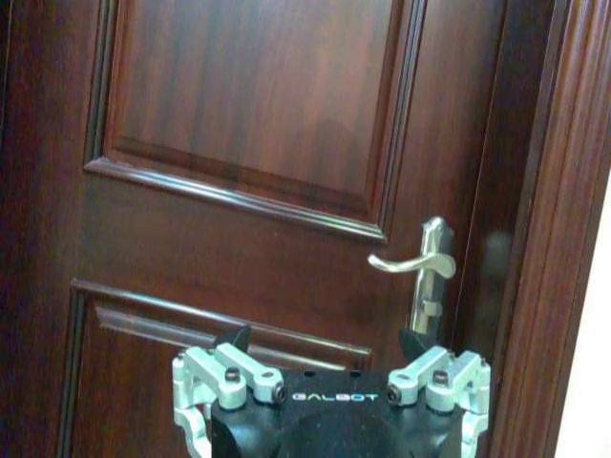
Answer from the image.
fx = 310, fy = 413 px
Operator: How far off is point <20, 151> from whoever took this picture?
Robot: roughly 42.9 centimetres
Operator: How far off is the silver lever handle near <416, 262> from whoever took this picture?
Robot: roughly 40.1 centimetres
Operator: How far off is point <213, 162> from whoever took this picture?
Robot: roughly 43.9 centimetres
